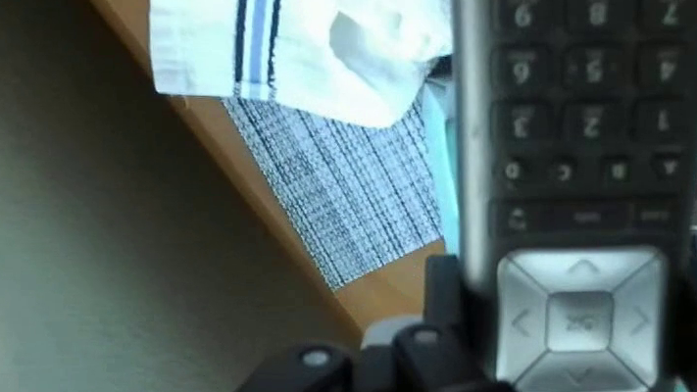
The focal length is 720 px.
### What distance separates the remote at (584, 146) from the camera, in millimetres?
128 mm

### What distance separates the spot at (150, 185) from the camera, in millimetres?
324 mm

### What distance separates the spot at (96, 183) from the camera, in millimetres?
316 mm

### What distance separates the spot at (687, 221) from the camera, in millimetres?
133 mm

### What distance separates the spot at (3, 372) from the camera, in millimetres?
255 mm

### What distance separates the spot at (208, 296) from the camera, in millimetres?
334 mm

